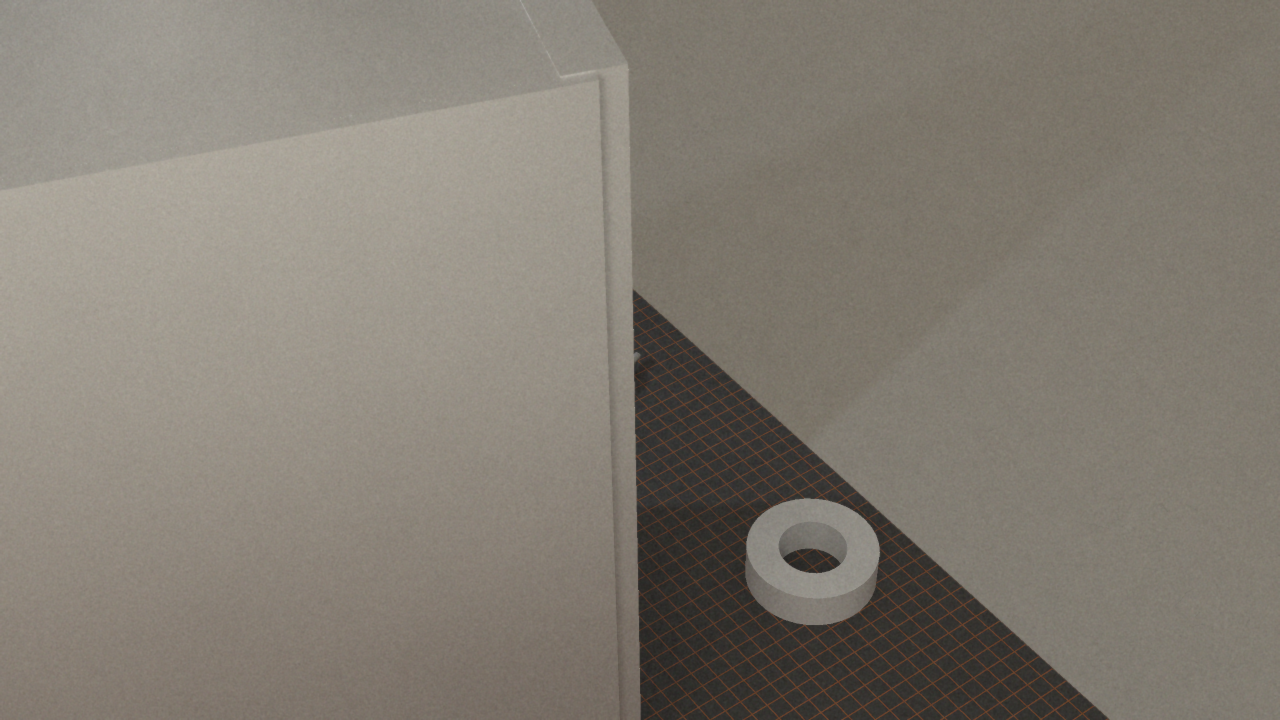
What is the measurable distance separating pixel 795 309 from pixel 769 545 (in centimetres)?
162.4

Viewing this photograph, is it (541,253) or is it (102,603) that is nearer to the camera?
(541,253)

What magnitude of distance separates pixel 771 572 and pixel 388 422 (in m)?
0.396

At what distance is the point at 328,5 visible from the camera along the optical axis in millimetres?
405

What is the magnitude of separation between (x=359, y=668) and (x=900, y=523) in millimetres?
1683

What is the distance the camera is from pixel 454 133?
1.240 ft

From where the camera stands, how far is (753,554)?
803 mm

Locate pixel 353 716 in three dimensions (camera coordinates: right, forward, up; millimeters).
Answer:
(-82, 496, -102)

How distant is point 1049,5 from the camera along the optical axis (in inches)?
118.48

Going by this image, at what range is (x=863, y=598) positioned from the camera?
31.42 inches

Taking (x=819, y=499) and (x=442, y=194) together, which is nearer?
(x=442, y=194)

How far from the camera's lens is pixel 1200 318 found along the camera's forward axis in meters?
2.391

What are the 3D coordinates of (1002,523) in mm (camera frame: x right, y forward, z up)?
(443, 2114, -200)

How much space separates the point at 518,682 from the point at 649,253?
201.8 centimetres

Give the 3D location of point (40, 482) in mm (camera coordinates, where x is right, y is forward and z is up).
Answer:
(-140, 405, -29)

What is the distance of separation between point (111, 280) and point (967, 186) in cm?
234.3

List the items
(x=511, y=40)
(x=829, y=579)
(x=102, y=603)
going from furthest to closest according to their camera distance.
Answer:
(x=829, y=579), (x=102, y=603), (x=511, y=40)

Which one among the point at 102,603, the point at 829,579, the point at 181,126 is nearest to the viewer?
the point at 181,126

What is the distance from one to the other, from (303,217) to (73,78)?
0.060 metres

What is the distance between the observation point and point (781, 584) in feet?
2.590

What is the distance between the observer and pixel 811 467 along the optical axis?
2.856ft

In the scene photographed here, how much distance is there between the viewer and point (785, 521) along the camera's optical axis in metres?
0.818
